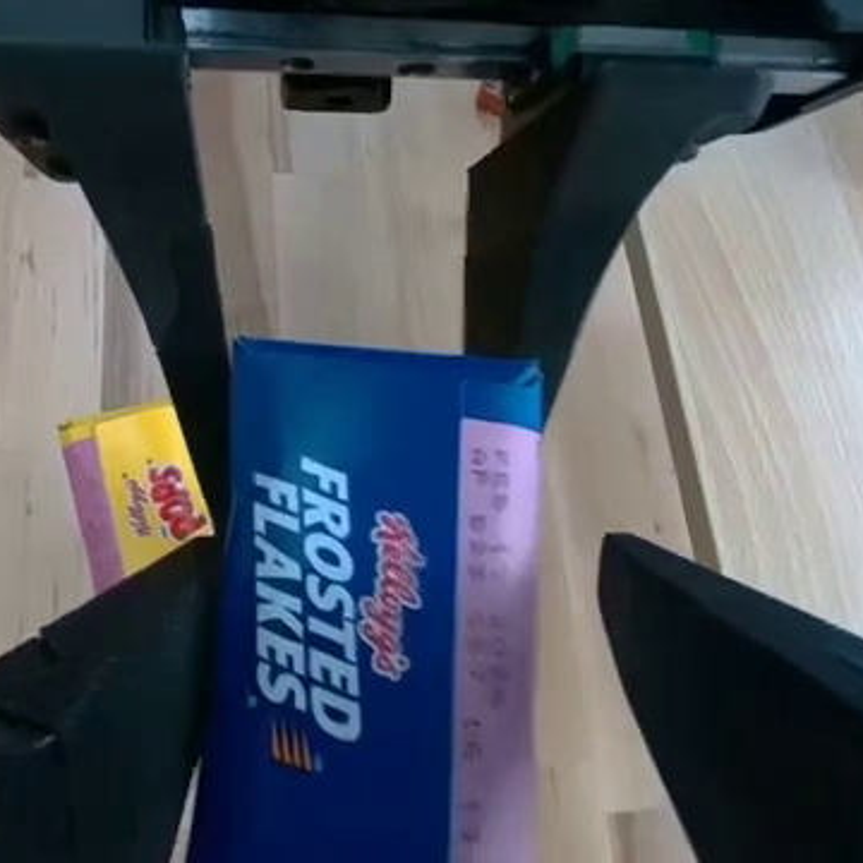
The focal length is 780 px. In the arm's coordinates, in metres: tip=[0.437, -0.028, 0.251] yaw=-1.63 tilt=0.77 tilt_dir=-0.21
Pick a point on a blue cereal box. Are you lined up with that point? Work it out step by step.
Blue cereal box: at (372, 734)
Spot straight below the gripper: (423, 564)
Gap right in the picture ≈ -0.010 m
Gap up in the picture ≈ -0.024 m
Picture right, in the arm's axes = (cos(yaw), sin(yaw)) = (cos(-1.63), sin(-1.63)) = (-0.059, -0.998)
Picture up, in the arm's axes = (-sin(yaw), cos(yaw)) = (0.998, -0.059)
Move = gap right · picture right + gap up · picture up = -0.010 · (-0.059, -0.998) + (-0.024) · (0.998, -0.059) = (-0.023, 0.011) m
Goal = tip + move = (0.437, -0.028) + (-0.023, 0.011) = (0.414, -0.017) m
Distance to move = √((-0.023)² + 0.011²) = 0.025 m
Lined up (within 0.02 m)? 0.025 ≥ 0.02, so no
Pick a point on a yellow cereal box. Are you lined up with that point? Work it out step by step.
Yellow cereal box: at (137, 499)
Spot straight below the gripper: (423, 564)
Gap right in the picture ≈ -0.057 m
Gap up in the picture ≈ 0.047 m
Picture right, in the arm's axes = (cos(yaw), sin(yaw)) = (cos(-1.63), sin(-1.63)) = (-0.059, -0.998)
Picture up, in the arm's axes = (-sin(yaw), cos(yaw)) = (0.998, -0.059)
Move = gap right · picture right + gap up · picture up = -0.057 · (-0.059, -0.998) + 0.047 · (0.998, -0.059) = (0.050, 0.054) m
Goal = tip + move = (0.437, -0.028) + (0.050, 0.054) = (0.487, 0.026) m
Distance to move = √(0.050² + 0.054²) = 0.074 m
Lined up (within 0.02 m)? 0.074 ≥ 0.02, so no
